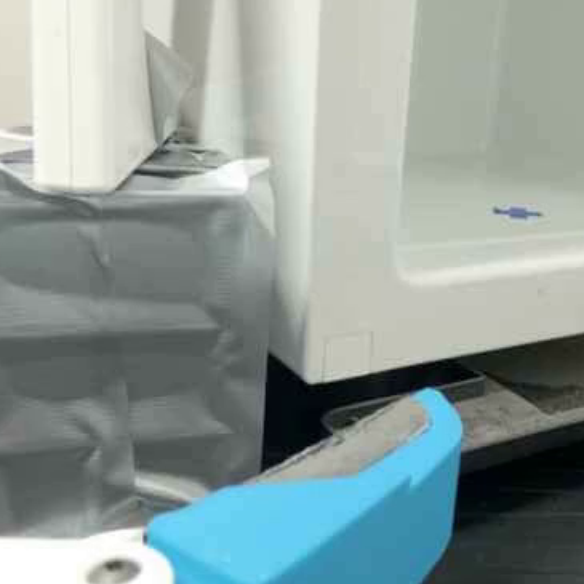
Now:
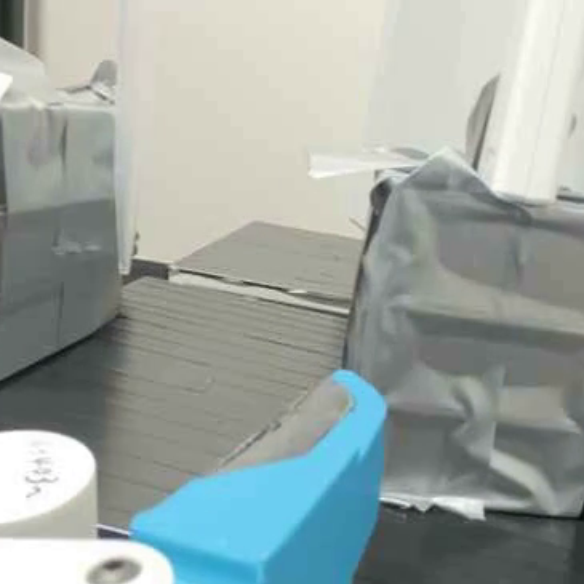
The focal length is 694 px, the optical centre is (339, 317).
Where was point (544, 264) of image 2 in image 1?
[131, 259]
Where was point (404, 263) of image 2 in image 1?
out of view
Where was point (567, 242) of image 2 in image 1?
[148, 230]
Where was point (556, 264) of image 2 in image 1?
[144, 257]
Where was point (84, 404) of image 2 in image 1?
out of view
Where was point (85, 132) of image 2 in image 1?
out of view
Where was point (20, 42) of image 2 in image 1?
out of view
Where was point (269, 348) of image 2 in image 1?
out of view
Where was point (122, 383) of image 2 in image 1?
out of view
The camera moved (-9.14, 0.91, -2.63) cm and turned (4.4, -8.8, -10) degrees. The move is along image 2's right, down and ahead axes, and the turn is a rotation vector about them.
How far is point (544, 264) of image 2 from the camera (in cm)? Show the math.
In image 1: (131, 259)
Lens distortion: small
Corrected for the turn = (131, 259) rotated by (-4.4, 8.8, 10) degrees = (251, 288)
Shift in x = 251 - 544 = -293 px
Pixels from centre = 251 - 339 = -88 px
Depth = (focal length * move right - pixels from centre * move ahead) / shift = (694 * (-9.14) - (-88) * (-2.63)) / (-293) = (-6343.16 - 231.44) / (-293) = -6574.6 / (-293) = 22.4 cm
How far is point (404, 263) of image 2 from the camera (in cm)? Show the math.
In image 1: out of view, so can't triangulate
Estimated depth: about 22.5 cm
